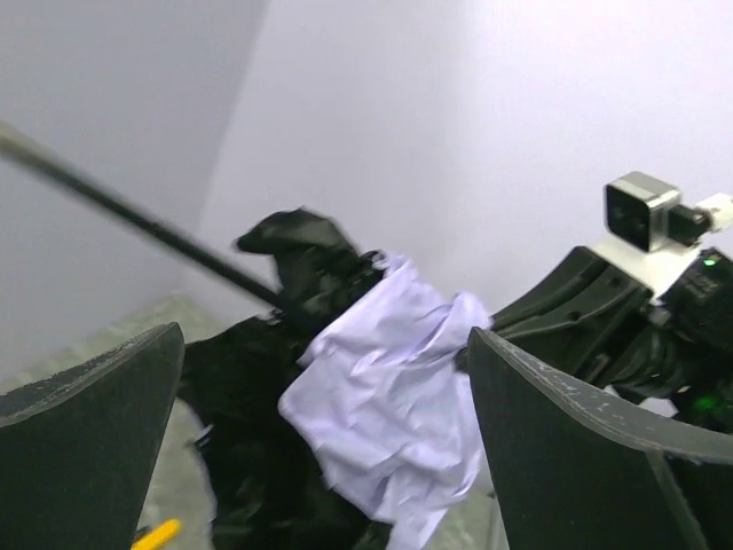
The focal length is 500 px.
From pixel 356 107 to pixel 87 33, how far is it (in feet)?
1.213

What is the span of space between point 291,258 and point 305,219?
0.93 inches

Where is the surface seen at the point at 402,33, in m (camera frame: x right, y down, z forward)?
(0.049, -0.336, 0.691)

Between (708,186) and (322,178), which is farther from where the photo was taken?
(322,178)

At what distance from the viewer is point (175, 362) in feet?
0.462

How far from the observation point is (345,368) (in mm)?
258

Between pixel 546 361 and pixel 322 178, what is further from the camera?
pixel 322 178

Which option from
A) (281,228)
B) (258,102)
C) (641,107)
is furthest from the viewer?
(258,102)

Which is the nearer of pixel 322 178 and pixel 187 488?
pixel 187 488

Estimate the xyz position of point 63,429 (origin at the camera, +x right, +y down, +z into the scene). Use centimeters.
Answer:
(-5.3, 2.7, 8.4)

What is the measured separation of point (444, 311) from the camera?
0.288 metres

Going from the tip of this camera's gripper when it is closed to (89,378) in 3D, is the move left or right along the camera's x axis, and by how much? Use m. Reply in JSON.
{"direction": "left", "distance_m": 0.042}

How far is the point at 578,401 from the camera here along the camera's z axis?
9.0 centimetres

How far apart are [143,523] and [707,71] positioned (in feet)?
2.815

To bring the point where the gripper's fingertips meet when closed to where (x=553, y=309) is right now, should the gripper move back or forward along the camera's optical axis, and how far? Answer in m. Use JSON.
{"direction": "forward", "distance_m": 0.171}

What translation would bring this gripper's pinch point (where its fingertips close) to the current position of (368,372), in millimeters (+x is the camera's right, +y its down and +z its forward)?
(14, 32, 109)

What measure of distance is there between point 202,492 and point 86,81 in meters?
0.518

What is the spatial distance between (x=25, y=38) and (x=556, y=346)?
0.520 meters

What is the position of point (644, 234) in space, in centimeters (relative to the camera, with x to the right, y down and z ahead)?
(17.9, -2.6, 32.7)

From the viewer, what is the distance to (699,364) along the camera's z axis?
34.5 cm

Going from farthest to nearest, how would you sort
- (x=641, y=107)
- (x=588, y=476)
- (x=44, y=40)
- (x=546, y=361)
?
(x=641, y=107) > (x=44, y=40) > (x=546, y=361) > (x=588, y=476)

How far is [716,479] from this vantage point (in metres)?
0.052

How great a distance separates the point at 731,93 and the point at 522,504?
68.4 cm

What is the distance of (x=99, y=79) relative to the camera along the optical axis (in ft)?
1.748

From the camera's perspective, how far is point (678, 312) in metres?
0.329

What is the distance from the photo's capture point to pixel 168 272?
90.0 cm

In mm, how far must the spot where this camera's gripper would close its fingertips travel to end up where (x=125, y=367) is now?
58
